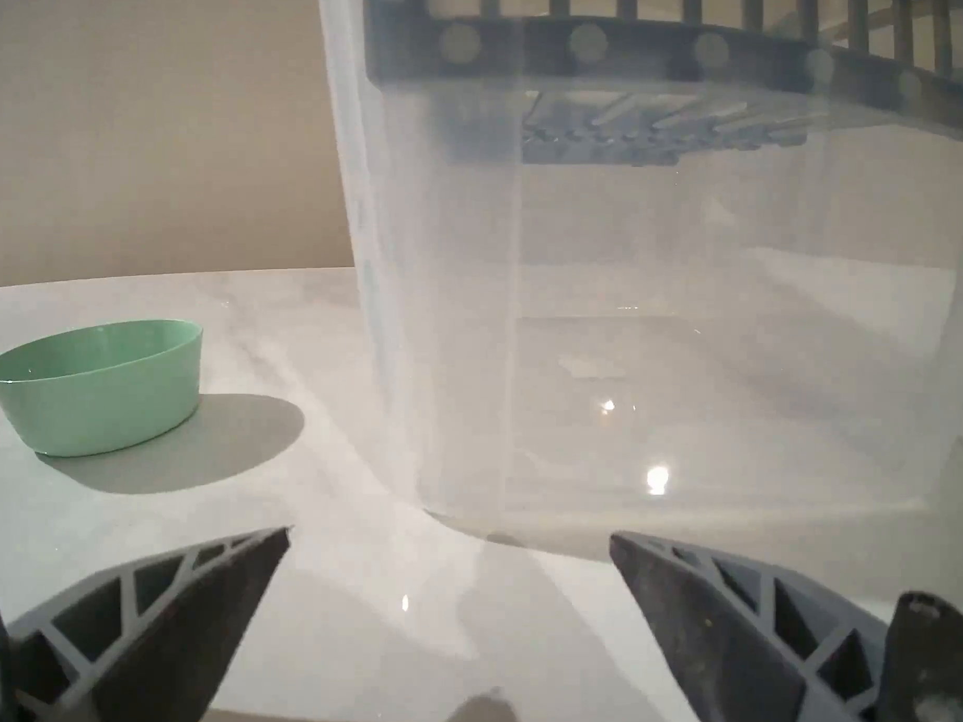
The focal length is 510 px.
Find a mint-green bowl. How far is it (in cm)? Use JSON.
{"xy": [98, 388], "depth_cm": 22.0}
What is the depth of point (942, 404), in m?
0.166
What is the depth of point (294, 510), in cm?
19.9
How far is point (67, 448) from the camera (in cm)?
22.9
